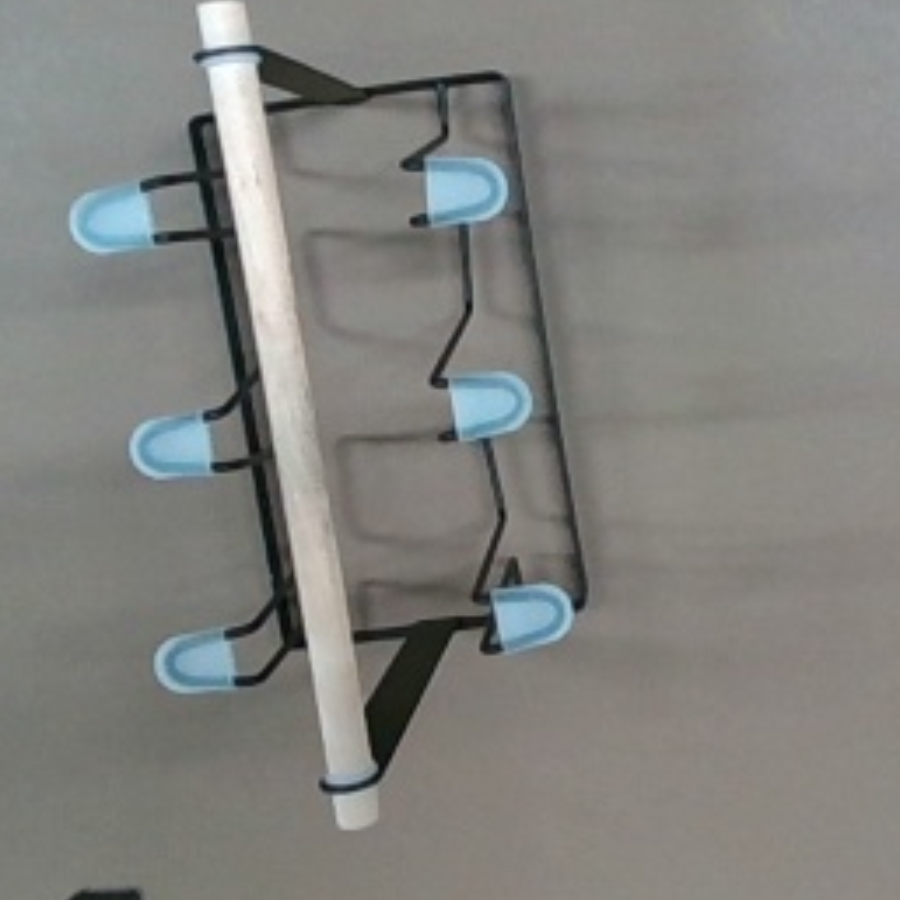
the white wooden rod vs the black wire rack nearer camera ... white wooden rod
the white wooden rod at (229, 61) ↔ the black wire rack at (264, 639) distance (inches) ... 11.5
